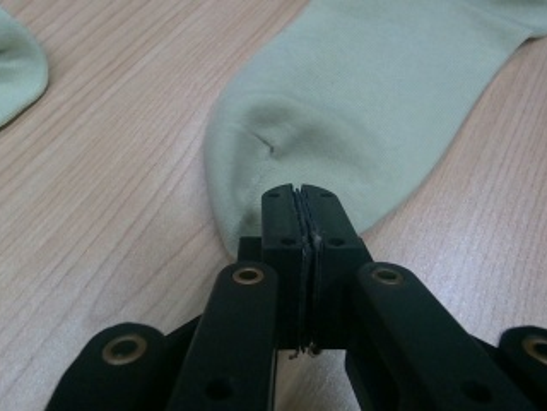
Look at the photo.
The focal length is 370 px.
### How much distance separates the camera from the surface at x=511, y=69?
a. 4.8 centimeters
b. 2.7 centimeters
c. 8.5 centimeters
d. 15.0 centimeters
d

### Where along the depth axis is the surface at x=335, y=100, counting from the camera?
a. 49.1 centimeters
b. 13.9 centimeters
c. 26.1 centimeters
b

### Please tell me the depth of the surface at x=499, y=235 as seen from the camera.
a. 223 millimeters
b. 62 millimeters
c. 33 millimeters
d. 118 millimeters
d

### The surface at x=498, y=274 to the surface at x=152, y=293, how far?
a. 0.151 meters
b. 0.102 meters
b

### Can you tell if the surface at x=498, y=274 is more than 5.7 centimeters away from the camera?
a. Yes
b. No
a

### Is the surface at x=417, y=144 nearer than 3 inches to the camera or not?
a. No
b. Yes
a

